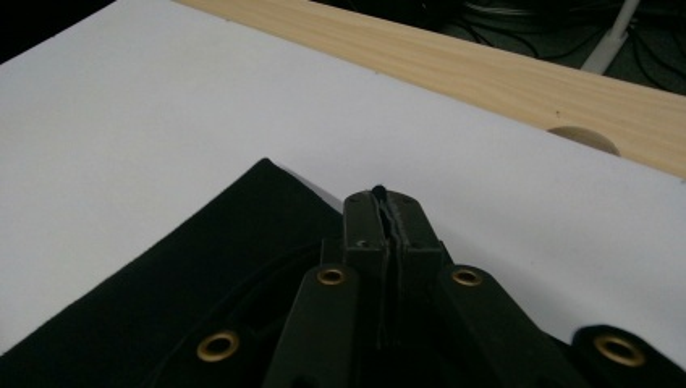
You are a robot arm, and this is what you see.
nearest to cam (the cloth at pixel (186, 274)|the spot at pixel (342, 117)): cloth at pixel (186, 274)
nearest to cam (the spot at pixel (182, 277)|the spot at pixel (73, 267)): spot at pixel (182, 277)
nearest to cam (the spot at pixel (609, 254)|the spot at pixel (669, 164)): spot at pixel (609, 254)
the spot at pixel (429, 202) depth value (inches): 7.8
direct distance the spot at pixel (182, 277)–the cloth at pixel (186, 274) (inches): 0.1
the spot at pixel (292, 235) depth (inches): 7.5
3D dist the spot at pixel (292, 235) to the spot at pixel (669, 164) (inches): 9.1
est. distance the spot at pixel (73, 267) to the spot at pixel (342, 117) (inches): 7.8
